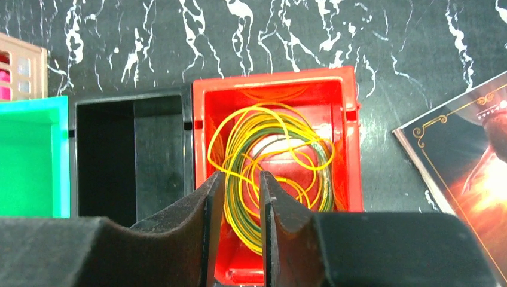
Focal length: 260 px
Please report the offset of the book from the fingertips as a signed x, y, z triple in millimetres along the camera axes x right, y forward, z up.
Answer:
(177, 69, 23)
